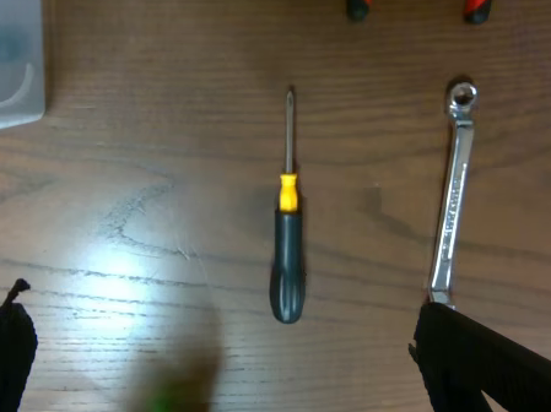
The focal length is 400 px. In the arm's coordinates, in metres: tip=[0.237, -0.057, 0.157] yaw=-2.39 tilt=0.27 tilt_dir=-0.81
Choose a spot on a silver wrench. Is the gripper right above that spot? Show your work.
Silver wrench: pixel (463, 93)
Spot straight below the gripper: (223, 203)
Error right in the image ≈ 0.148 m
Error up in the image ≈ 0.071 m
Image right, in the arm's axes = (cos(yaw), sin(yaw)) = (cos(-2.39), sin(-2.39)) = (-0.731, -0.683)
Image up, in the arm's axes = (-sin(yaw), cos(yaw)) = (0.683, -0.731)
Move = error right · image right + error up · image up = 0.148 · (-0.731, -0.683) + 0.071 · (0.683, -0.731) = (-0.060, -0.153) m
New position = tip + move = (0.237, -0.057) + (-0.060, -0.153) = (0.177, -0.210) m
Length of the move = √((-0.060)² + (-0.153)²) = 0.164 m
Lined up (within 0.02 m)? 0.164 ≥ 0.02, so no
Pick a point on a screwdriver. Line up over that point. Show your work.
Screwdriver: pixel (288, 277)
Spot straight below the gripper: (223, 203)
Error right in the image ≈ 0.042 m
Error up in the image ≈ -0.045 m
Image right, in the arm's axes = (cos(yaw), sin(yaw)) = (cos(-2.39), sin(-2.39)) = (-0.731, -0.683)
Image up, in the arm's axes = (-sin(yaw), cos(yaw)) = (0.683, -0.731)
Move = error right · image right + error up · image up = 0.042 · (-0.731, -0.683) + (-0.045) · (0.683, -0.731) = (-0.061, 0.004) m
New position = tip + move = (0.237, -0.057) + (-0.061, 0.004) = (0.176, -0.053) m
Length of the move = √((-0.061)² + 0.004²) = 0.061 m
Lined up to begin with (within 0.02 m)? 0.061 ≥ 0.02, so no
